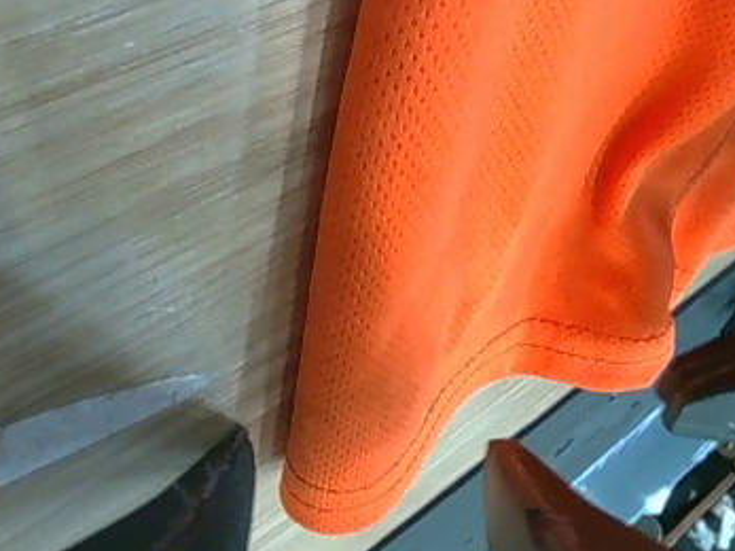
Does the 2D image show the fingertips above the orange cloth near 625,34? No.
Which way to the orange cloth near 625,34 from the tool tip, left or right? Right, judging by the image.
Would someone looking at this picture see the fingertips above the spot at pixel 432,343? No.
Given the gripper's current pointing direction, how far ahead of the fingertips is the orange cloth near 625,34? Close to 42 mm.
